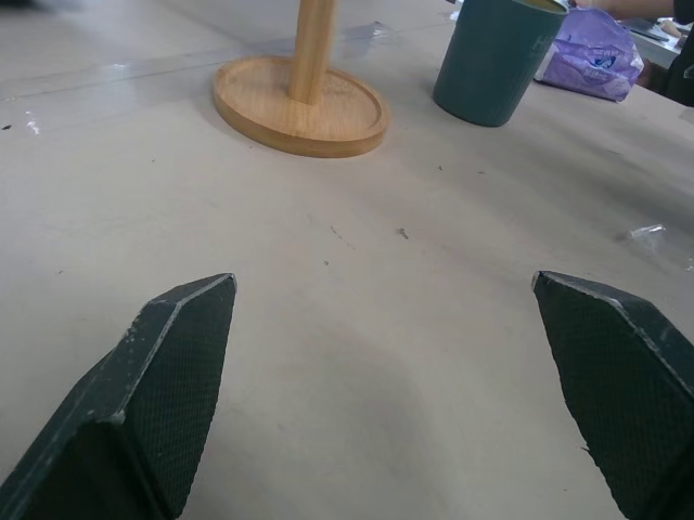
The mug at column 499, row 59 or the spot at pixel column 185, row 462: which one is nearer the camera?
spot at pixel column 185, row 462
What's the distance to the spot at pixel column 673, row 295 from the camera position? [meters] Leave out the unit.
0.244
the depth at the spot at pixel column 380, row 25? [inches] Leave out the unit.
19.8
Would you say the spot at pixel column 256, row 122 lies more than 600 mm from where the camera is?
no
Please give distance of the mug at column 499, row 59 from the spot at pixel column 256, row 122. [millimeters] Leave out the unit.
195
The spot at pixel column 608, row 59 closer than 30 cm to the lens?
no
